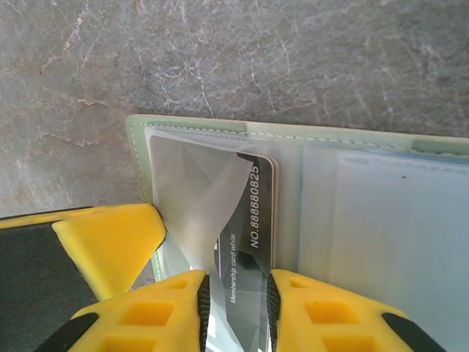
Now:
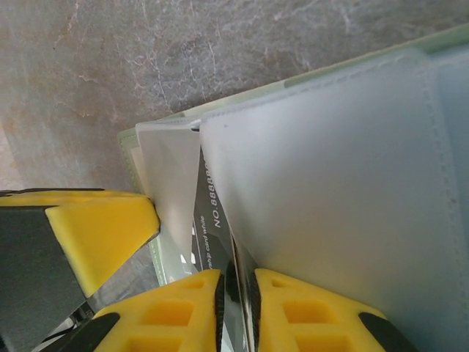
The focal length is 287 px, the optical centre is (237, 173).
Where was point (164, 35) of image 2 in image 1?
[213, 39]
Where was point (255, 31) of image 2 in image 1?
[351, 21]
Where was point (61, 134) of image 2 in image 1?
[47, 170]
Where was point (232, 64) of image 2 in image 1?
[316, 61]
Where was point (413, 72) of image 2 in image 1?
out of view
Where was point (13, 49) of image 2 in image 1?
out of view
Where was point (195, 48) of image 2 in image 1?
[259, 48]
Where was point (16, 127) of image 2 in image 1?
out of view
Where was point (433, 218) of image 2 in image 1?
out of view
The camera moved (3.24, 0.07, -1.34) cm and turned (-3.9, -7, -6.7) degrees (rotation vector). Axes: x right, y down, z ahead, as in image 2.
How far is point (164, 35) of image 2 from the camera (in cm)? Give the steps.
In image 1: (213, 39)
Lens distortion: small
Without the rotation = (213, 39) rotated by (3.9, 7, 6.7) degrees = (265, 14)
Shift in x = 265 − 164 = 101 px
Pixels from centre = 265 − 237 = 28 px
Depth = (focal length × move right − pixels from centre × move ahead) ÷ shift = (287 × 3.24 − 28 × (-1.34)) ÷ 101 = (929.88 − (-37.52)) ÷ 101 = 967.4 ÷ 101 = 9.6 cm
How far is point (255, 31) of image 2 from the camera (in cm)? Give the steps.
In image 1: (351, 21)
Lens distortion: small
Without the rotation = (351, 21) rotated by (3.9, 7, 6.7) degrees = (420, 2)
Shift in x = 420 − 255 = 165 px
Pixels from centre = 420 − 237 = 183 px
Depth = (focal length × move right − pixels from centre × move ahead) ÷ shift = (287 × 3.24 − 183 × (-1.34)) ÷ 165 = (929.88 − (-245.22)) ÷ 165 = 1175.1 ÷ 165 = 7.1 cm
